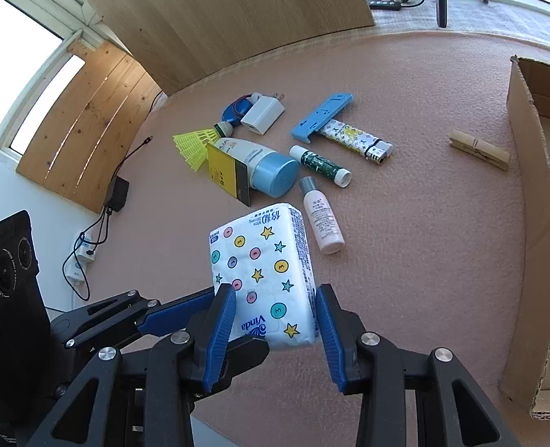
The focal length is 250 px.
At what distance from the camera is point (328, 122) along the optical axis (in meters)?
0.241

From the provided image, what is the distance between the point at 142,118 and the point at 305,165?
601 mm

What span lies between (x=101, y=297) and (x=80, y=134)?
1.325 feet

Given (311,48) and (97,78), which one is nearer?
(311,48)

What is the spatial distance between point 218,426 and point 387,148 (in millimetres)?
312

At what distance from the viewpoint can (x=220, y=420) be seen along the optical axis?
0.189 m

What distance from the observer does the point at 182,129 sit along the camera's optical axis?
17.39 inches

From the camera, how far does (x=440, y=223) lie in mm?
162

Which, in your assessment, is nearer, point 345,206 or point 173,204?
point 345,206

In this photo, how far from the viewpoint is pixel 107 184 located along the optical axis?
543mm

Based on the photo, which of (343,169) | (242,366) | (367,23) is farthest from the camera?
(367,23)

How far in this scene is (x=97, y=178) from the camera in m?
0.517

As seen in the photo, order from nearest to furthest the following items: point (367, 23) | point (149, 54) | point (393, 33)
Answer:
point (393, 33) → point (367, 23) → point (149, 54)

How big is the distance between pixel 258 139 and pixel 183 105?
12.21 inches

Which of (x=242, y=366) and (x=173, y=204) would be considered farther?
(x=173, y=204)

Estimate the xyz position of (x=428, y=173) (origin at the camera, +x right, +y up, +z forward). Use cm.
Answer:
(12.8, 4.2, 17.9)

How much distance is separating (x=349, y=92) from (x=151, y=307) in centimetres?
28.9

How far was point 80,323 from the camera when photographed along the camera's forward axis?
106 mm

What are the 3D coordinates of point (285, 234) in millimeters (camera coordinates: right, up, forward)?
(5, -5, 126)

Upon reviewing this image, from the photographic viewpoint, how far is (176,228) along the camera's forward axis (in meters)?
0.326

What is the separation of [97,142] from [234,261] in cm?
62.0

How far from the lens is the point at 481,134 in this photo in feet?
0.523

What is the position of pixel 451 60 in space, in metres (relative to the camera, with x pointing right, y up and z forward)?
(0.211, 0.196, 0.196)
